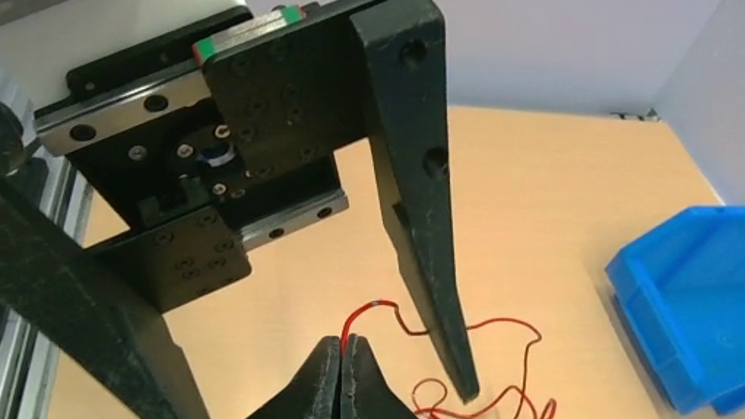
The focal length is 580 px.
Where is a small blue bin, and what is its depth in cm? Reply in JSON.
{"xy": [723, 289], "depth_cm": 59.3}
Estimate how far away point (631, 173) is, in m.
0.696
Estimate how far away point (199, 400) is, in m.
0.193
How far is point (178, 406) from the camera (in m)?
0.170
